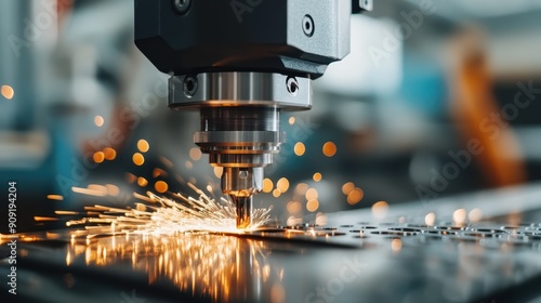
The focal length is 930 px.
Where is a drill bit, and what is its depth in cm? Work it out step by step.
Position in the image: (243, 210)
Endpoints: (242, 196), (243, 228)
Span in pixels = sqrt((243 - 242)^2 + (228 - 196)^2) = 32 px
Actual span: about 2.4 cm
Depth = focal length * actual span / span in pixels = 930 * 2.4 / 32 = 69.8 cm
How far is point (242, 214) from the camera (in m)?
0.692
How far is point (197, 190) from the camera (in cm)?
86.7
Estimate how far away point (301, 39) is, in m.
0.594
